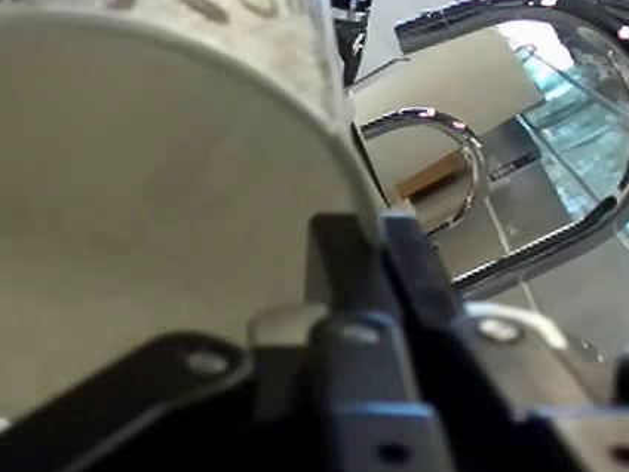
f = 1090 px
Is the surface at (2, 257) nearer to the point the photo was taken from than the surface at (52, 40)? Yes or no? no
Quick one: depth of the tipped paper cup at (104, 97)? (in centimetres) 15.1
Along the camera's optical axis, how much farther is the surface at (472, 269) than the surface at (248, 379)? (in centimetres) 98.7
